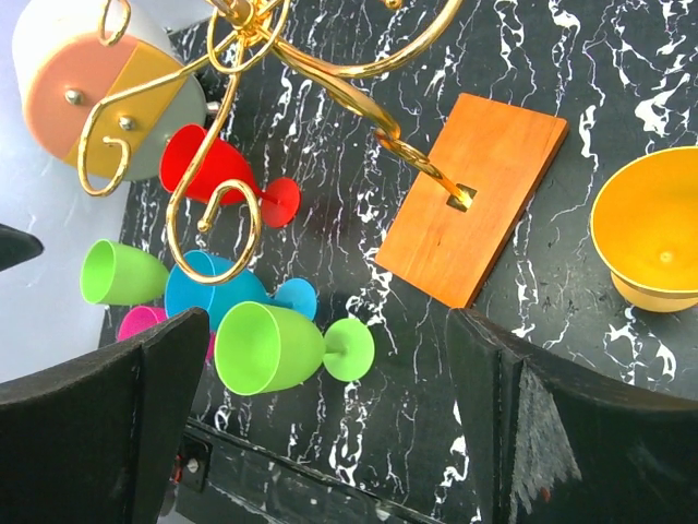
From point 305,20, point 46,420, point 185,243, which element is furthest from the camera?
point 185,243

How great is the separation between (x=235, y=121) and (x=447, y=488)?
0.611 metres

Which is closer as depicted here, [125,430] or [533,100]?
[125,430]

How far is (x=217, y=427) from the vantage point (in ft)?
2.012

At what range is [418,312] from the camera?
475mm

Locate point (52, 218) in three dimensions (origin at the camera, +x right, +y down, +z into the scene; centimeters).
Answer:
(-54.7, -8.7, 78.2)

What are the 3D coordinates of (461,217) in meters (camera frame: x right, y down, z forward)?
(0.116, -0.050, 0.445)

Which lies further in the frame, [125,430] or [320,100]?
[320,100]

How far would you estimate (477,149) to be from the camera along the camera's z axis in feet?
1.467

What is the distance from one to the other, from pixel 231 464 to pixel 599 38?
66.8 cm

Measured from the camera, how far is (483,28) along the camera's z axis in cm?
48.8

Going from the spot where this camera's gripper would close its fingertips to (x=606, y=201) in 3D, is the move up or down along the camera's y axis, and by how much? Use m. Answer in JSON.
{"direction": "up", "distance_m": 0.055}

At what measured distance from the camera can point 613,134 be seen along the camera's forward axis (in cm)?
39.7

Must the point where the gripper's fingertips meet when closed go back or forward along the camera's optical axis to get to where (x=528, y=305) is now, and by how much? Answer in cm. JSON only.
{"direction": "forward", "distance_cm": 26.5}

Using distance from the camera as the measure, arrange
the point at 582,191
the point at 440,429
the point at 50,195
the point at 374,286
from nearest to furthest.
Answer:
the point at 582,191
the point at 440,429
the point at 374,286
the point at 50,195

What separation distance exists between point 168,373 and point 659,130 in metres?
0.444

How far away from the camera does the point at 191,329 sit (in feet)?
0.426

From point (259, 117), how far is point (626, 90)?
495 mm

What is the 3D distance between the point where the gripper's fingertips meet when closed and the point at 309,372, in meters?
0.274

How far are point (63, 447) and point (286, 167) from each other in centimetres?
58.2

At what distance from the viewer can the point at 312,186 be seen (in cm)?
59.0

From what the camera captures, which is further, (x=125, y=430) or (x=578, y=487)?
(x=125, y=430)

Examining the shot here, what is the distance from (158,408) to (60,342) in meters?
0.871

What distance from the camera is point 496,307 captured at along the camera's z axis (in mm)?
430

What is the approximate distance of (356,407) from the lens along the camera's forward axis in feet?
1.632

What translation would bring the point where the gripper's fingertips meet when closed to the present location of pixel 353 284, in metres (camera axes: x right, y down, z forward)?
(0.013, 0.006, 0.377)

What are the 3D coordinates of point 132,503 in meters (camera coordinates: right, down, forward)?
(-0.047, 0.052, 0.093)
